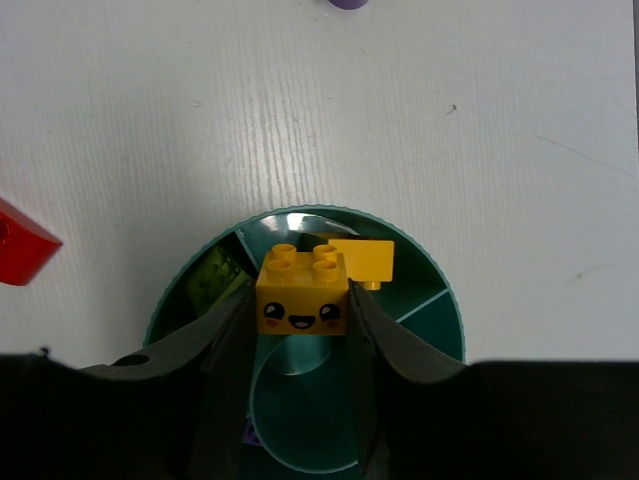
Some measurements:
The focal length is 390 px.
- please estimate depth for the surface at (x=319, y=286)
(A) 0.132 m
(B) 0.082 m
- (A)
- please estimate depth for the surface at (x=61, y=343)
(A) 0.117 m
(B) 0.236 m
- (B)
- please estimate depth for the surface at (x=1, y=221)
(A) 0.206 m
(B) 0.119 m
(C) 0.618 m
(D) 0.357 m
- (A)
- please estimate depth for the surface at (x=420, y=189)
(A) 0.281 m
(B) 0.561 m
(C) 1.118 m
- (A)
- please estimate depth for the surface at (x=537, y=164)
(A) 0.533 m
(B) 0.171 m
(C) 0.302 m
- (C)
